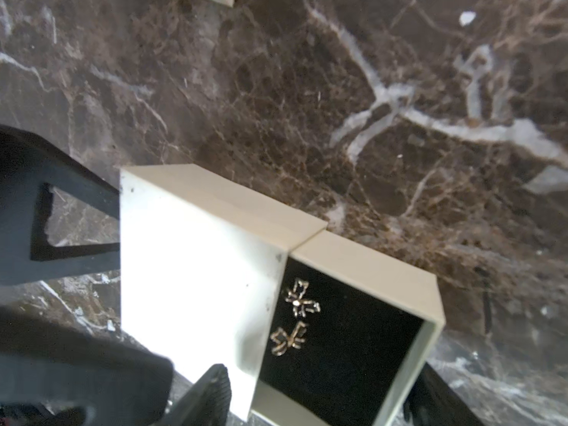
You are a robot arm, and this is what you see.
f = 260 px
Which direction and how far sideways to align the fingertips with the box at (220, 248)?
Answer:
left: 4 centimetres
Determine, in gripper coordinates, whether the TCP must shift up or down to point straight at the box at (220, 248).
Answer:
up
